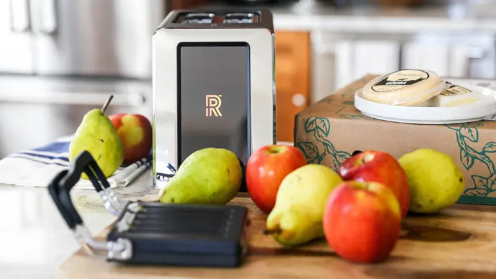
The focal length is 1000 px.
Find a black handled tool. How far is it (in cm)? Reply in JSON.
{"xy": [155, 225], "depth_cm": 99.0}
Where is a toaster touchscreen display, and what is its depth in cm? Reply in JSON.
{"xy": [214, 98], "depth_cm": 121.6}
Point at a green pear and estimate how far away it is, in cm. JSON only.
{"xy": [301, 205], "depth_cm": 101.0}
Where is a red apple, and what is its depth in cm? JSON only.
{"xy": [362, 221], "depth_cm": 94.6}
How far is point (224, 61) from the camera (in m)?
1.213
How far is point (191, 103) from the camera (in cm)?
121.8
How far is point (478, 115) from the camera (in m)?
1.184
